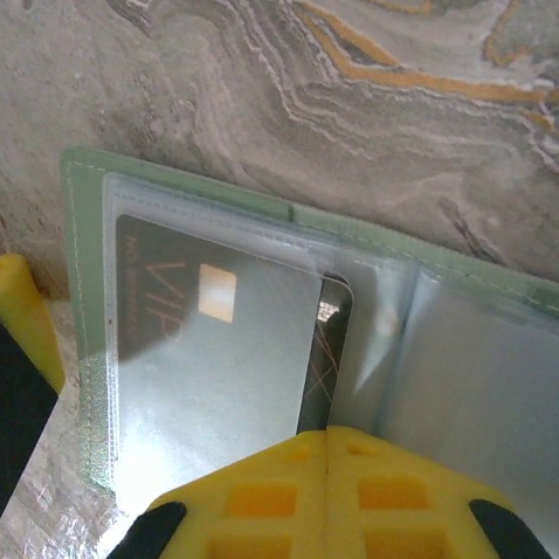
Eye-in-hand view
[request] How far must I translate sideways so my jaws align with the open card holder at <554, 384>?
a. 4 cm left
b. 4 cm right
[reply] b
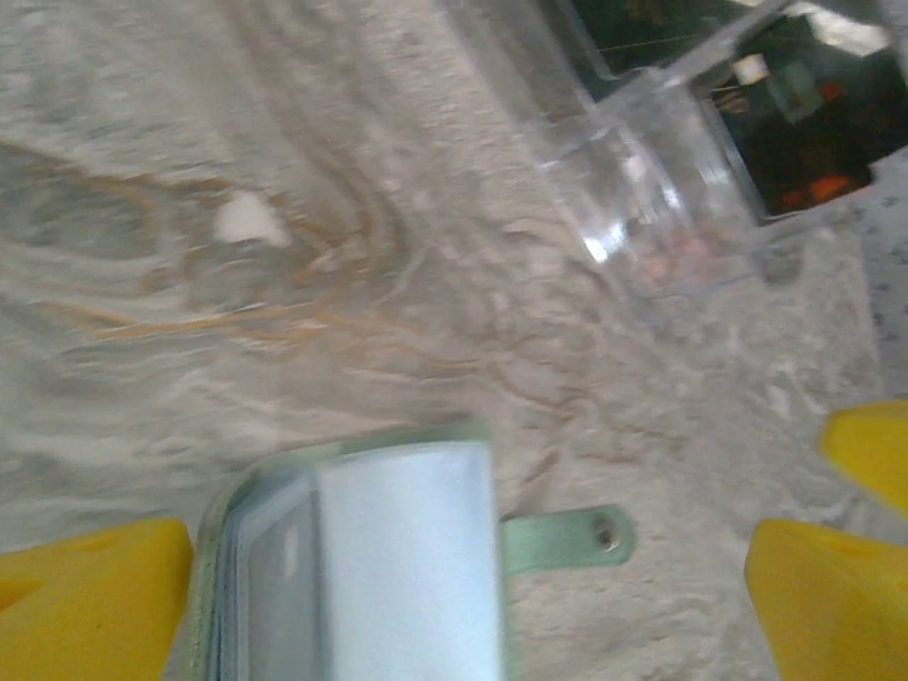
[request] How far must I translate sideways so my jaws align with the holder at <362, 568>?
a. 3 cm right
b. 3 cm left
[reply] b
